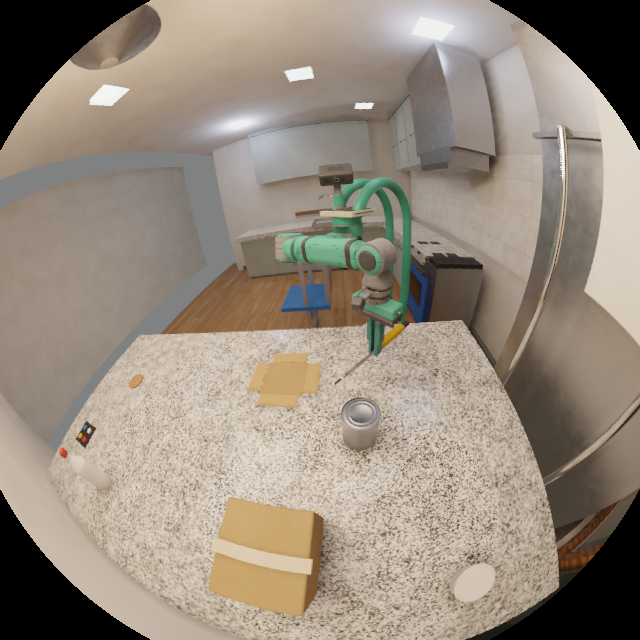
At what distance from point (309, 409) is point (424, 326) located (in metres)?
0.633

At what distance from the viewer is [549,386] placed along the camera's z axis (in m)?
0.469

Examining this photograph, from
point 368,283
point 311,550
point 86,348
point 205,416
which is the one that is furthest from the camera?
point 86,348

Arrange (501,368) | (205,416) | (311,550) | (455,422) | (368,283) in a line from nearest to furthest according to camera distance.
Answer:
(311,550), (368,283), (455,422), (205,416), (501,368)

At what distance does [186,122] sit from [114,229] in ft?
8.304

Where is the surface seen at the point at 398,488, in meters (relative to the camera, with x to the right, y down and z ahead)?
(0.195, 0.419, 0.405)

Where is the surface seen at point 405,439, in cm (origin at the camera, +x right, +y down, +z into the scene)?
(24.1, 33.6, 51.8)

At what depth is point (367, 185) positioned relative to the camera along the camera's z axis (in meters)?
0.901

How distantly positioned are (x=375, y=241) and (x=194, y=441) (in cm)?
78.9

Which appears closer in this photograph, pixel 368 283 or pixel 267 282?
pixel 368 283

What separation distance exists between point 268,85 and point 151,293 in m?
4.468

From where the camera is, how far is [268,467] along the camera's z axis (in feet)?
1.624

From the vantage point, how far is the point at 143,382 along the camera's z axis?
0.796 m

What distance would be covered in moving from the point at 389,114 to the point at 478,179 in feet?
7.564

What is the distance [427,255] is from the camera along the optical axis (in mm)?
1775

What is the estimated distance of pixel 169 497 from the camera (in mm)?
381

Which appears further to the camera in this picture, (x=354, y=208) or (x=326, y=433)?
(x=354, y=208)

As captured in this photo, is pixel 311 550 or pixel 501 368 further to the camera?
pixel 501 368

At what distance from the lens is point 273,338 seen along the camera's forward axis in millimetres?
987

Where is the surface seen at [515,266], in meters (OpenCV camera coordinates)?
(1.662, -0.455, 1.287)

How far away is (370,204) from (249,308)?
3.076m

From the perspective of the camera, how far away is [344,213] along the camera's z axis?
0.891 metres

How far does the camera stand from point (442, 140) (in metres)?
1.165
